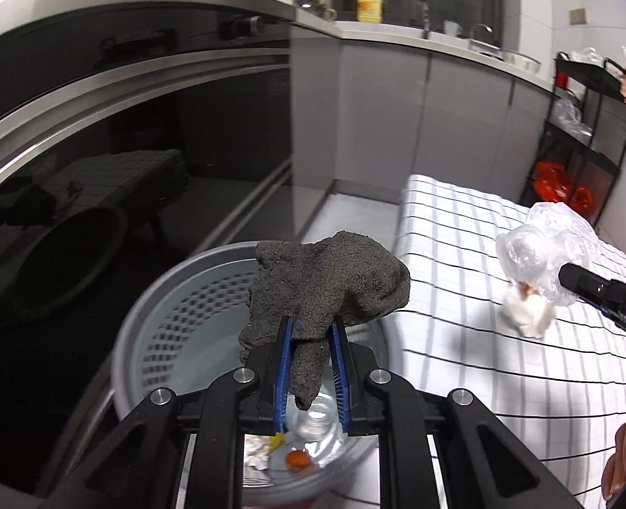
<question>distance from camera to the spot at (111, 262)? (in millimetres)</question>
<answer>approx. 255 millimetres</answer>
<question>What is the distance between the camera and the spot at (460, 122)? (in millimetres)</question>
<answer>approx. 891 millimetres</answer>
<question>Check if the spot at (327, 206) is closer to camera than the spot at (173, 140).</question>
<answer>no</answer>
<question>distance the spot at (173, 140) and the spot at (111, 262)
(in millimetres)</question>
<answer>approx. 175 millimetres</answer>
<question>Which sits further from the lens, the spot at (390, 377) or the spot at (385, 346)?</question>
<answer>the spot at (385, 346)</answer>
